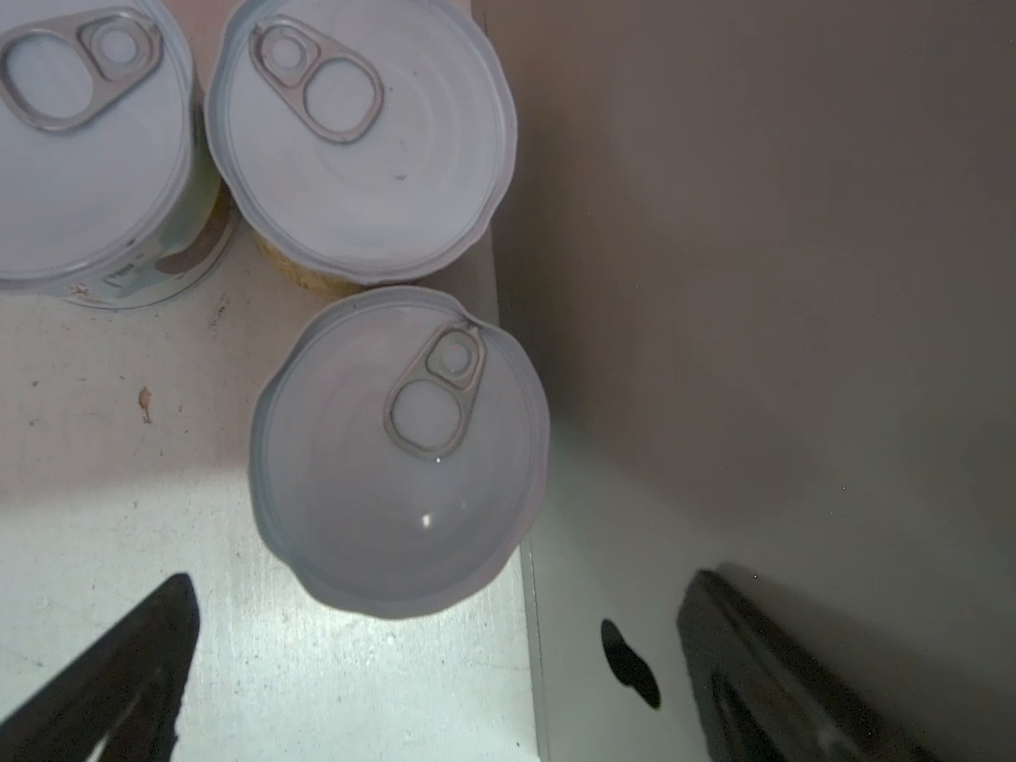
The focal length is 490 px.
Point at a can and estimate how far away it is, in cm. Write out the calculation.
Pixel: (400, 417)
Endpoints: (274, 374), (522, 539)
Size in the image = sqrt((522 - 274)**2 + (539 - 374)**2) = 298 px
True size ~ 7.2 cm
Distance from the camera = focal length * true size / size in the image = 490 * 7.2 / 298 = 11.8 cm
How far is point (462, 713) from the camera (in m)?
0.18
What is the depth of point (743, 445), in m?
0.09
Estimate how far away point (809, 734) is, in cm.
6.1
